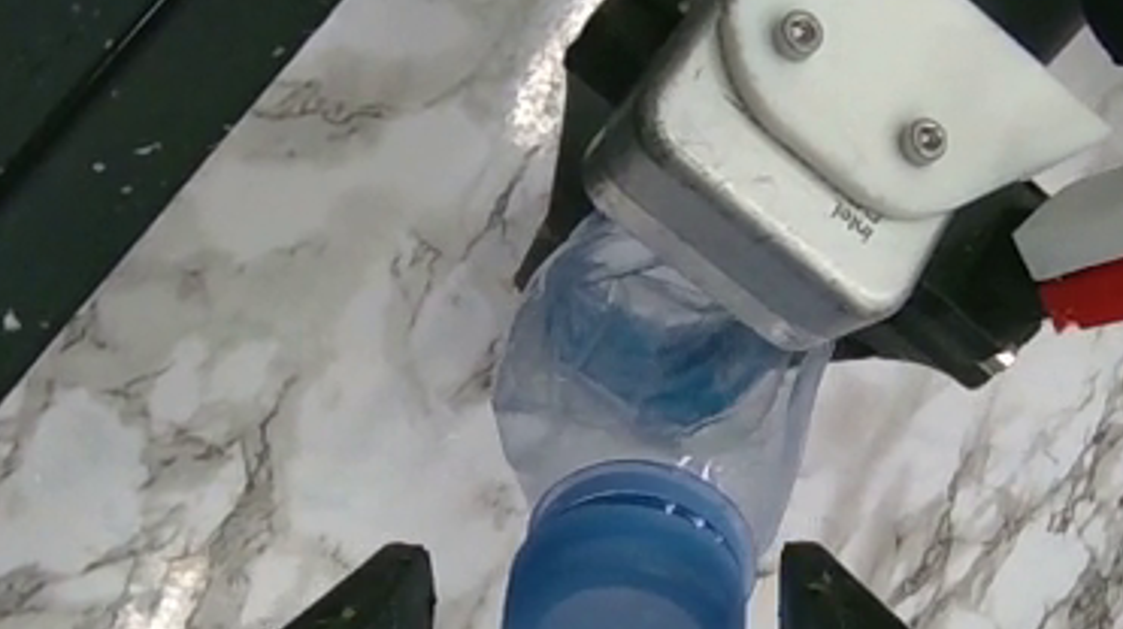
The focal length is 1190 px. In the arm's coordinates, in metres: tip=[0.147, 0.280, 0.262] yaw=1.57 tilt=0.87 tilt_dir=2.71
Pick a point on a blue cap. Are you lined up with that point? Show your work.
Blue cap: at (631, 576)
Spot straight below the gripper: (601, 574)
Offset right in the picture ≈ 0.002 m
Offset up in the picture ≈ 0.001 m
Picture right, in the arm's axes = (cos(yaw), sin(yaw)) = (cos(1.57), sin(1.57)) = (0.001, 1.000)
Picture up, in the arm's axes = (-sin(yaw), cos(yaw)) = (-1.000, 0.001)
Move = offset right · picture right + offset up · picture up = 0.002 · (0.001, 1.000) + 0.001 · (-1.000, 0.001) = (-0.001, 0.002) m
Goal = tip + move = (0.147, 0.280) + (-0.001, 0.002) = (0.146, 0.282) m
Length of the move = √((-0.001)² + 0.002²) = 0.002 m
Lined up (within 0.02 m)? 0.002 < 0.02, so yes
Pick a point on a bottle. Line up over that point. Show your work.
Bottle: at (652, 418)
Spot straight below the gripper: (601, 574)
Offset right in the picture ≈ 0.021 m
Offset up in the picture ≈ 0.016 m
Picture right, in the arm's axes = (cos(yaw), sin(yaw)) = (cos(1.57), sin(1.57)) = (0.001, 1.000)
Picture up, in the arm's axes = (-sin(yaw), cos(yaw)) = (-1.000, 0.001)
Move = offset right · picture right + offset up · picture up = 0.021 · (0.001, 1.000) + 0.016 · (-1.000, 0.001) = (-0.016, 0.021) m
Goal = tip + move = (0.147, 0.280) + (-0.016, 0.021) = (0.131, 0.301) m
Length of the move = √((-0.016)² + 0.021²) = 0.026 m
Already lined up (within 0.02 m)? 0.026 ≥ 0.02, so no
